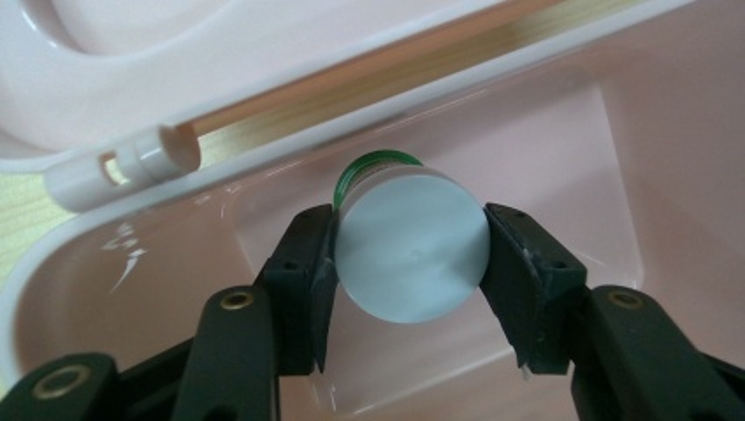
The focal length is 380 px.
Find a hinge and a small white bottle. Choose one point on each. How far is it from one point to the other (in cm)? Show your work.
Hinge: at (123, 165), depth ≈ 6.1 cm
Small white bottle: at (410, 244), depth ≈ 9.3 cm
Offset across the image ≈ 5.1 cm
Depth offset = 9.3 - 6.1 = 3.2 cm
Distance = sqrt(offset across the image^2 + depth offset^2) = sqrt(5.1^2 + 3.2^2) = 6.0 cm
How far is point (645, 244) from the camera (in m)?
0.212
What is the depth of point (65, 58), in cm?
8.0
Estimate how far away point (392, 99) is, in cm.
6.7
